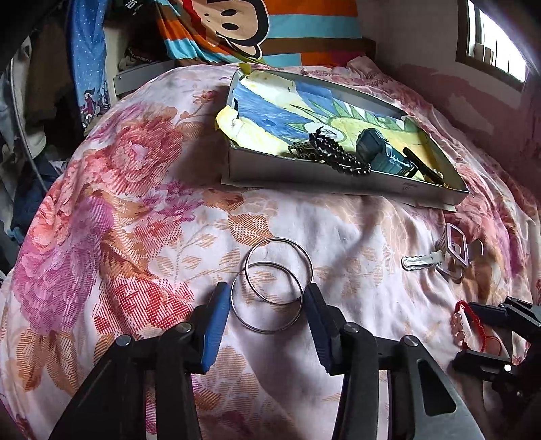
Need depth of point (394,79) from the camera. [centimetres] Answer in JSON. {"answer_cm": 97.1}
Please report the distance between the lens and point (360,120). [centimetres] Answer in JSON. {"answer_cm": 28.8}
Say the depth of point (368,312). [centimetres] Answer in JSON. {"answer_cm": 11.3}
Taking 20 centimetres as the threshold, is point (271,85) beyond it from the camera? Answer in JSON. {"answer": true}
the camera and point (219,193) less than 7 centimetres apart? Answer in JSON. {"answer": false}
